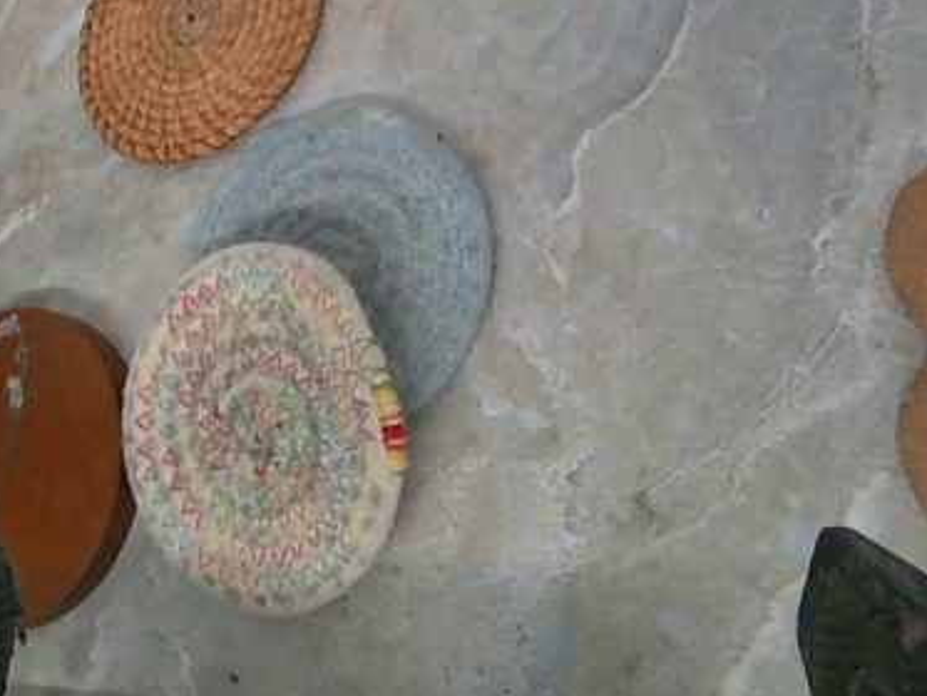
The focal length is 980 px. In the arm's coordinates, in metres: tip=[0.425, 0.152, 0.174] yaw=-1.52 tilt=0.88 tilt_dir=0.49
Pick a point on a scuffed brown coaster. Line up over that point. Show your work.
Scuffed brown coaster: at (205, 16)
Where the gripper would land: (718, 560)
Error right in the picture ≈ -0.159 m
Error up in the picture ≈ 0.186 m
Picture right, in the arm's axes = (cos(yaw), sin(yaw)) = (cos(-1.52), sin(-1.52)) = (0.051, -0.999)
Picture up, in the arm's axes = (-sin(yaw), cos(yaw)) = (0.999, 0.051)
Move = error right × picture right + error up × picture up = -0.159 × (0.051, -0.999) + 0.186 × (0.999, 0.051) = (0.178, 0.168) m
Target = tip + move = (0.425, 0.152) + (0.178, 0.168) = (0.603, 0.320) m
Length of the move = √(0.178² + 0.168²) = 0.245 m
Lined up before moving (within 0.02 m)? 0.245 ≥ 0.02, so no
